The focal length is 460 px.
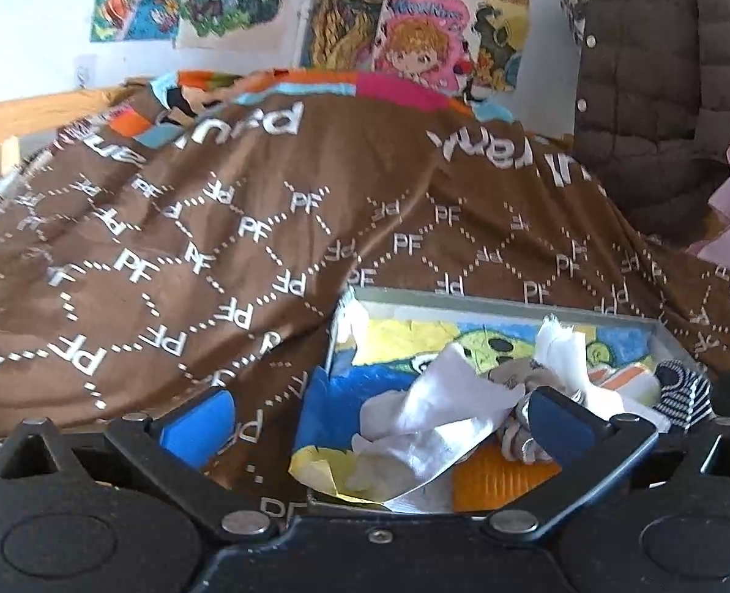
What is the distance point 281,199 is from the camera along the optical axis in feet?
1.669

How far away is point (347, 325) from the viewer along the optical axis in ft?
1.332

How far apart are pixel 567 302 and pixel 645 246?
17.0cm

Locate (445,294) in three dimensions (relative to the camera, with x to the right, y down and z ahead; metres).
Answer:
(0.087, -0.002, 0.491)

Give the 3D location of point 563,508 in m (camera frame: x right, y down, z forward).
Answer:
(0.032, 0.035, 0.063)

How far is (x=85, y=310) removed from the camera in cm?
28.2

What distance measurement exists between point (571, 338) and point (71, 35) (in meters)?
1.282

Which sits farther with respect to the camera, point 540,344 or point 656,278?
point 656,278

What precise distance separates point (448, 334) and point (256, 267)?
0.654 ft

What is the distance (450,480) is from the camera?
263 millimetres

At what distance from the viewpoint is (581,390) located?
0.772 feet

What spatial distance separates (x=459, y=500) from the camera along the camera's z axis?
249 mm

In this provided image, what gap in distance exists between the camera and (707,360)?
39.3 centimetres

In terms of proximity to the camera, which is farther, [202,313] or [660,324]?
[660,324]

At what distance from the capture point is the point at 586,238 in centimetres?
56.3

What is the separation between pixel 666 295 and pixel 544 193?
0.220 metres

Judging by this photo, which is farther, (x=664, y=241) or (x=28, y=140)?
(x=664, y=241)
